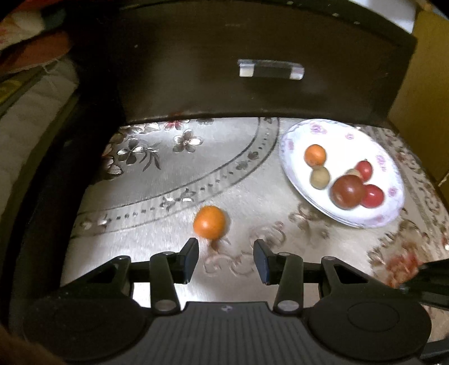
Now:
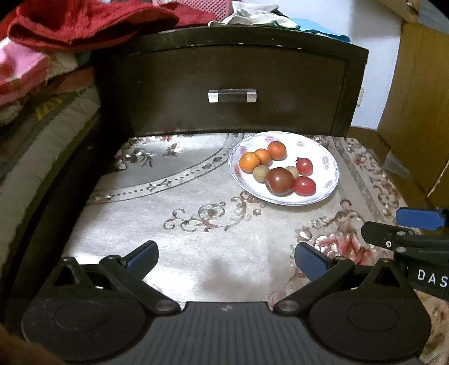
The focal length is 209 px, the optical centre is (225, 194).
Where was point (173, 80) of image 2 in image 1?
[187, 44]
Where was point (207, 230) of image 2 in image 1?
hidden
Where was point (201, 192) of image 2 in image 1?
[244, 208]
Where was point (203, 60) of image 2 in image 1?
[234, 18]
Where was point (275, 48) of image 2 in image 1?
[328, 17]
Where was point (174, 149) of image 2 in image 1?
[188, 141]
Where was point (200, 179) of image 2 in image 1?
[238, 187]
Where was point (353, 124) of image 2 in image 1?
hidden
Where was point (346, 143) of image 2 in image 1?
[384, 135]
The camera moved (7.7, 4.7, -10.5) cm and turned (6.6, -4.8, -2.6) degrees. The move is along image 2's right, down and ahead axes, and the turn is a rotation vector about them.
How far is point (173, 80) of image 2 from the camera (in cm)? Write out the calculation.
Same point in image 1: (187, 44)
Lens distortion: too large to triangulate
Depth by eye ≈ 34.5 cm
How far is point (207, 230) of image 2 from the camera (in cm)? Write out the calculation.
Same point in image 1: hidden, so can't triangulate
Depth by eye ≈ 27.9 cm
